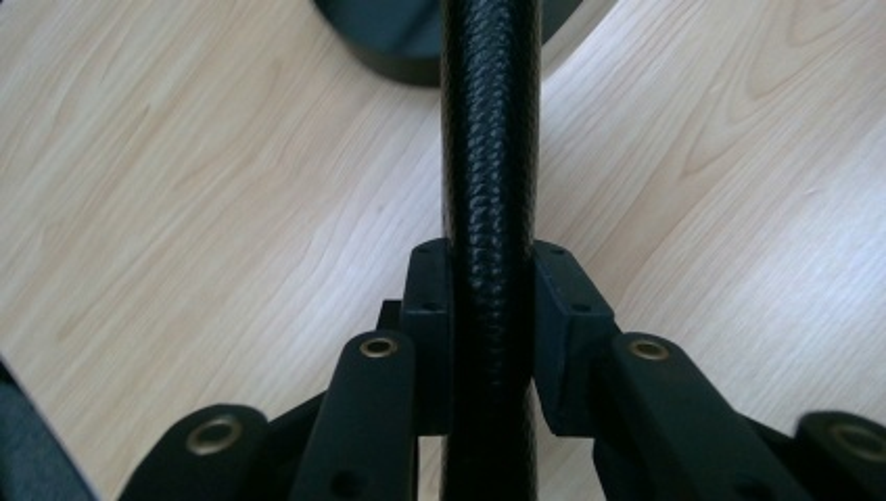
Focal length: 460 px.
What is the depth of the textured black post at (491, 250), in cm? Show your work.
Actual size ≈ 1.7 cm
Endpoints: (450, 249), (531, 251)
Size in the image = √((531 - 450)² + (251 - 249)²) = 81 px
Depth = focal length × actual size / size in the image = 460 × 1.7 / 81 = 9.7 cm
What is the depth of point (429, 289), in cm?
8.7
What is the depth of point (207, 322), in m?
0.251
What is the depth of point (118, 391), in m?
0.258
